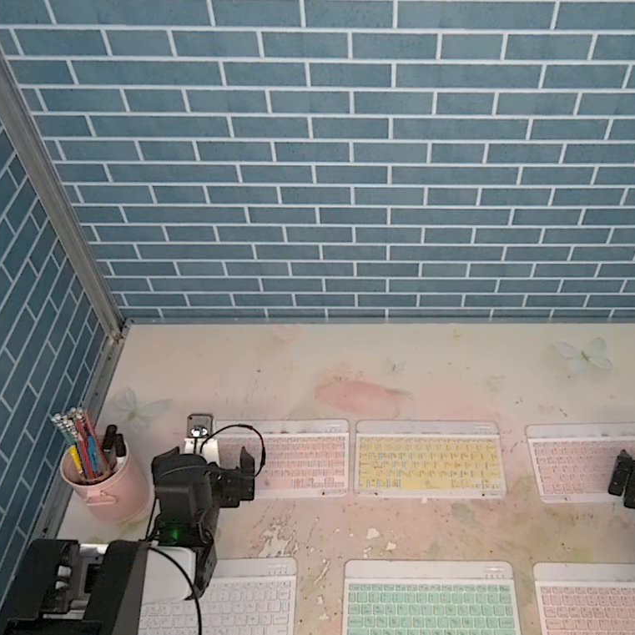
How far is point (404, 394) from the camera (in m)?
1.122
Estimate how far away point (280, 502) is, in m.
0.983
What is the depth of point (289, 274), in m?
1.191
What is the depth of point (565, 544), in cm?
94.0
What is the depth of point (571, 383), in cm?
115.7
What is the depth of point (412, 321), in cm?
126.7
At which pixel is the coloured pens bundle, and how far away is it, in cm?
(93, 459), 88.3 cm
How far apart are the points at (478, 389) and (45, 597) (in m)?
0.802
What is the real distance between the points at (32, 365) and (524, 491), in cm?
82.4
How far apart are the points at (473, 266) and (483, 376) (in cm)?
21.0
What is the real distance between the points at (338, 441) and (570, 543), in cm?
40.6
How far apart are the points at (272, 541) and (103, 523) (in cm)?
27.3
